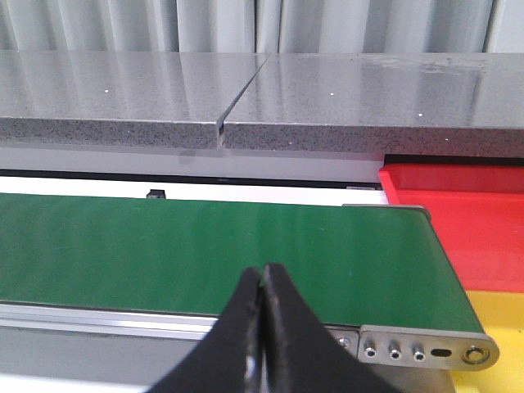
Input: Looking at the picture, would you say the green conveyor belt located at (364, 265) is left or right of the yellow tray located at (499, 310)?
Options: left | right
Output: left
Input: To steer the gripper away from the yellow tray located at (499, 310), which vertical direction in the image is correct?
Options: down | up
Output: up
